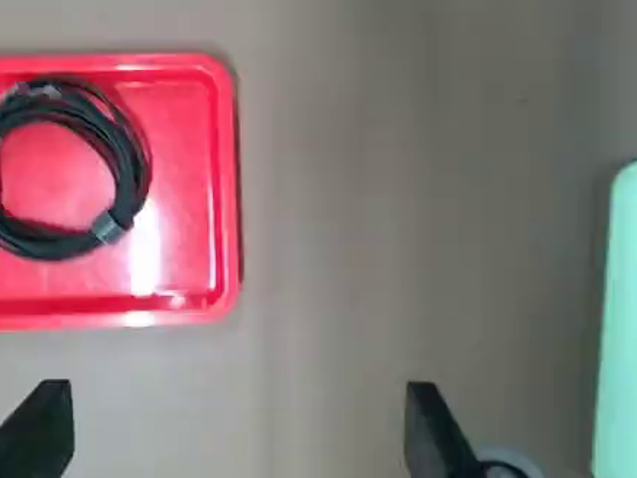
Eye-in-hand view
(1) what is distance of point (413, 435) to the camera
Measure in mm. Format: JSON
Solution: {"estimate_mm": 134}
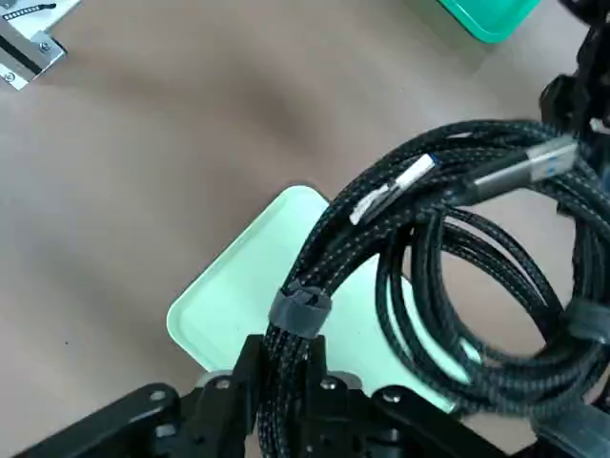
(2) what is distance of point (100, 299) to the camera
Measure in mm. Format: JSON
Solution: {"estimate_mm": 467}
